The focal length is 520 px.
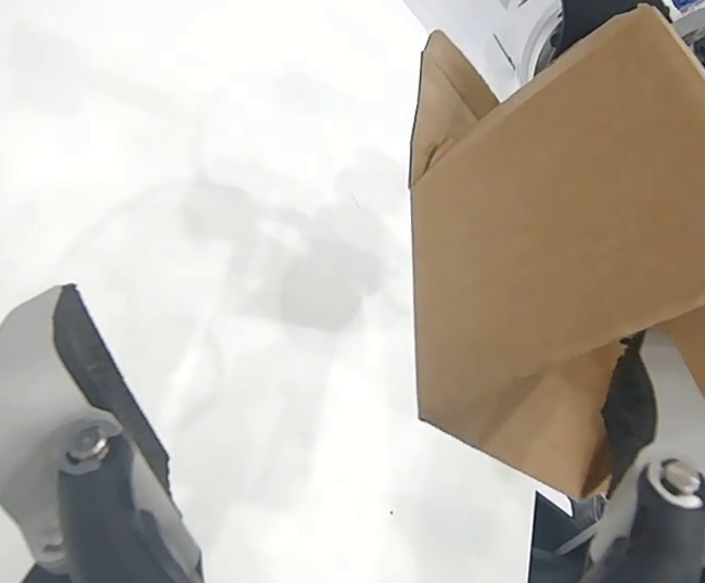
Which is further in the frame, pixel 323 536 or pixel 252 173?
pixel 252 173

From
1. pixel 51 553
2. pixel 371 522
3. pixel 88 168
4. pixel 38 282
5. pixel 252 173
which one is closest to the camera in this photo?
pixel 51 553

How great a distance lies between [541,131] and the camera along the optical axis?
121 millimetres

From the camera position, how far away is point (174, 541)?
77 mm

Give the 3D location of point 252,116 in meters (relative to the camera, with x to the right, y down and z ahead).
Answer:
(-0.079, -0.138, 0.417)

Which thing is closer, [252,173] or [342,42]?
[252,173]

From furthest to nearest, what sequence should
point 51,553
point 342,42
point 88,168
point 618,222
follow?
point 342,42, point 88,168, point 618,222, point 51,553

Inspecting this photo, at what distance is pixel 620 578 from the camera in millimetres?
66

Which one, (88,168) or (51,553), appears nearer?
(51,553)

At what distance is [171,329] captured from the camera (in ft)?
1.024

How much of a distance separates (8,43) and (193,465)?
267 mm

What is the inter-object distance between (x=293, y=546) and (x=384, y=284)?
220 millimetres

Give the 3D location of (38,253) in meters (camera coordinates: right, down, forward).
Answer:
(-0.165, -0.020, 0.280)

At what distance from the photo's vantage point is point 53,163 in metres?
0.303

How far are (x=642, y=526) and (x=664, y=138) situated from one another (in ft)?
0.231

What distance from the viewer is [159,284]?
318 millimetres

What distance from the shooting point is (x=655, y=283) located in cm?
8.5

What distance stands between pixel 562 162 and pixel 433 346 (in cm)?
5.0

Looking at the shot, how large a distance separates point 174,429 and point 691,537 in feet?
0.883

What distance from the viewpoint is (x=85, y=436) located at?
2.94 inches

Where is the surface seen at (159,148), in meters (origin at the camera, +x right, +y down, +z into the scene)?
(-0.127, -0.095, 0.352)

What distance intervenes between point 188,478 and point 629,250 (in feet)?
0.866

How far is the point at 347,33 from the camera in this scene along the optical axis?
21.66 inches
